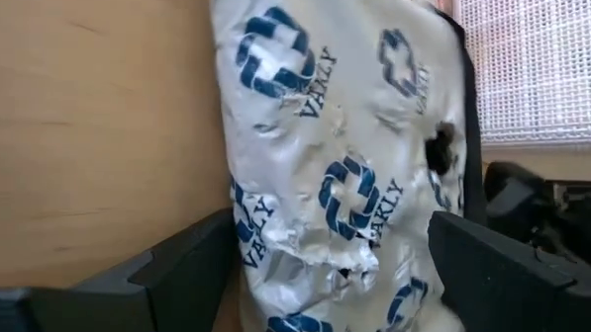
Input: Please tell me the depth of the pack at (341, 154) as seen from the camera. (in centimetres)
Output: Roughly 9.2 cm
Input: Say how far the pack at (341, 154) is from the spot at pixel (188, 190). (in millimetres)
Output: Roughly 46 mm
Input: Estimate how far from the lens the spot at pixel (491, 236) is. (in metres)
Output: Roughly 0.081 m
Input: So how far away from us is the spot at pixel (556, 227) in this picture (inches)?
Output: Roughly 7.0 in
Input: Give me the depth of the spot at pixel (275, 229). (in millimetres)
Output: Roughly 85 mm
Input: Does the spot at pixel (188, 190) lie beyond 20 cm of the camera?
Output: No
